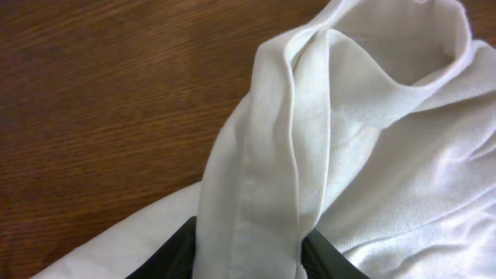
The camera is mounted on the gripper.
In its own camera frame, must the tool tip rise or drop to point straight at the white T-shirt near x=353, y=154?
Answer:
up
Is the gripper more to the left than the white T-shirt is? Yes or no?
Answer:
yes
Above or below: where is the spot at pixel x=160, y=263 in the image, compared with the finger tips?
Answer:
below
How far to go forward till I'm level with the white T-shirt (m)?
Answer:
0.013
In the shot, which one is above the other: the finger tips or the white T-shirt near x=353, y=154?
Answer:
the white T-shirt near x=353, y=154
